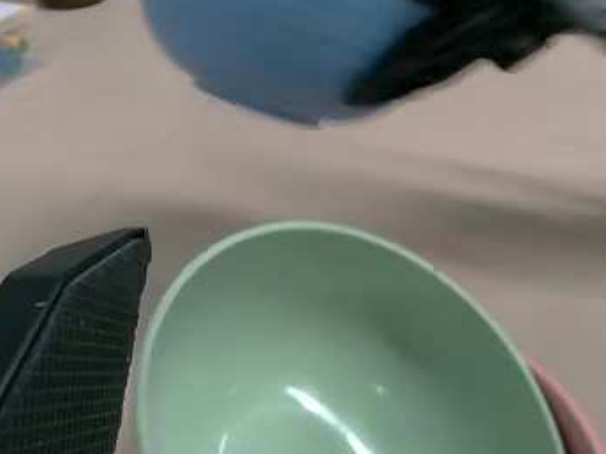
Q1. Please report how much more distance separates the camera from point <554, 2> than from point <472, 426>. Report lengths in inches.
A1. 1.5

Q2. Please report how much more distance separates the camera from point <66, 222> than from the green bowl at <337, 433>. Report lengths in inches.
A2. 7.2

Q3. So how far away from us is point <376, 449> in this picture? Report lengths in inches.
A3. 9.1

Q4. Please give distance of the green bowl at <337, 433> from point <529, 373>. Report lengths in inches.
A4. 2.5

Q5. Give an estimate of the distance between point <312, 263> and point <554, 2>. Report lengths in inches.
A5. 5.5

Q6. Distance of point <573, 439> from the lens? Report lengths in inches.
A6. 8.8

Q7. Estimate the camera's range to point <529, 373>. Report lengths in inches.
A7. 8.5

